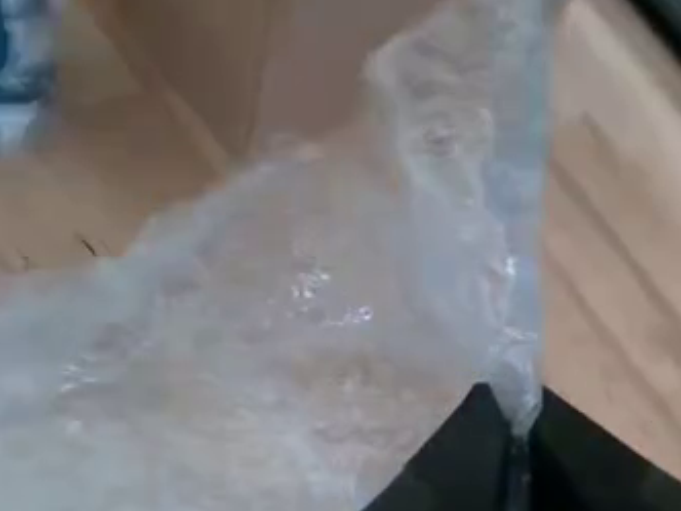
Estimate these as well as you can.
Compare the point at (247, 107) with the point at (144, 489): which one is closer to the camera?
It's the point at (144, 489).
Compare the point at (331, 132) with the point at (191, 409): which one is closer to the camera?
It's the point at (191, 409).
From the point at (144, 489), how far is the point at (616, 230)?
Approximately 25.2 cm.
